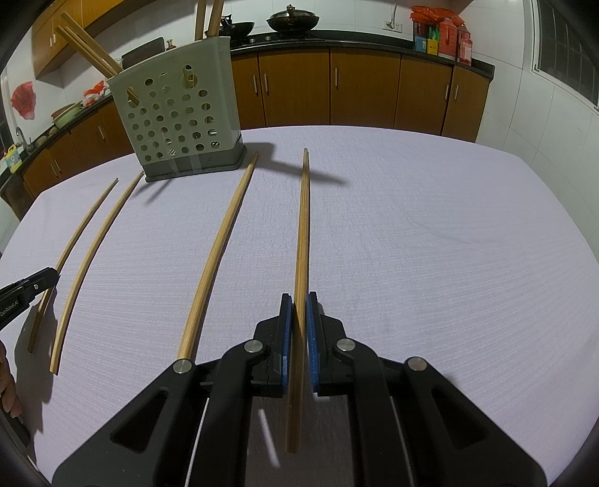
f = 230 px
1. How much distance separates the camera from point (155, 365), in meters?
0.108 m
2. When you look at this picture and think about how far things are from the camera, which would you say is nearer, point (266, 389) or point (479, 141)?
point (266, 389)
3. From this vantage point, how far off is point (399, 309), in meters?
0.130 m
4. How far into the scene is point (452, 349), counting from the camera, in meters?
0.108 m
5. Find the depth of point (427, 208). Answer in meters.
0.189 m
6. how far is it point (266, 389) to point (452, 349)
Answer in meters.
0.115 m
